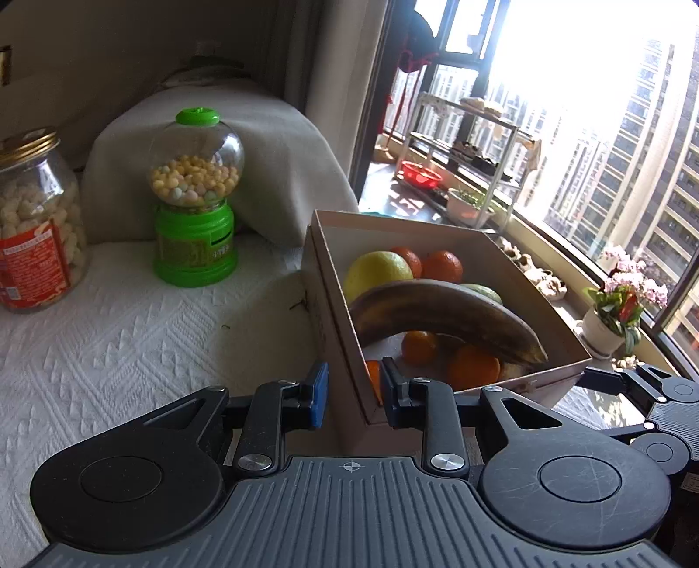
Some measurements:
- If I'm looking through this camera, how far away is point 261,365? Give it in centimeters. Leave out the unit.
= 22.5
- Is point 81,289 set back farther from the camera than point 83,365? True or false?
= True.
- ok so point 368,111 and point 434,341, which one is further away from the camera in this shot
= point 368,111
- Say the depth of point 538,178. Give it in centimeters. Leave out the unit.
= 183.3
